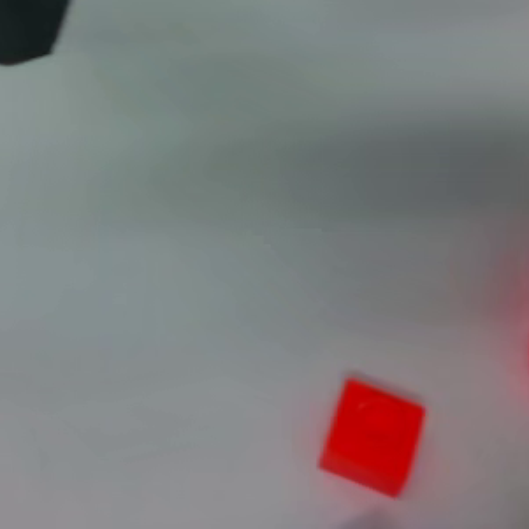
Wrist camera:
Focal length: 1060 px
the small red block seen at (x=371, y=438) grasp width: 1.6 centimetres.
